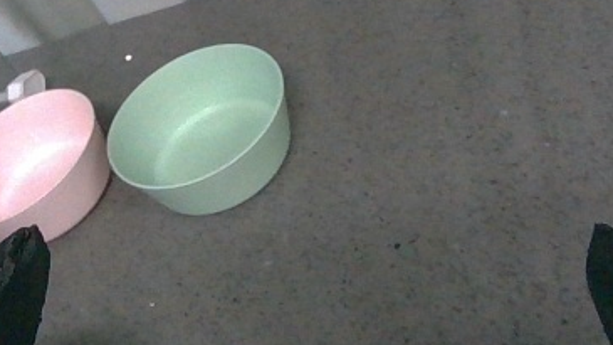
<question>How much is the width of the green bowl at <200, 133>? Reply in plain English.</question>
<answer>A gripper closing on the green bowl at <200, 133> needs an opening of about 115mm.</answer>
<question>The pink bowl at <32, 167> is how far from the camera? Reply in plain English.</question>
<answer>The z-distance from the camera to the pink bowl at <32, 167> is 495mm.</answer>
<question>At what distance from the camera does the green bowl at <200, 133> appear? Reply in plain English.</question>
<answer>Along the camera's viewing axis, the green bowl at <200, 133> is 454mm out.</answer>
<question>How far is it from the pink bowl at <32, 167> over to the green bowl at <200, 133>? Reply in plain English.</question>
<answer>The pink bowl at <32, 167> and the green bowl at <200, 133> sit about 137mm from each other.</answer>
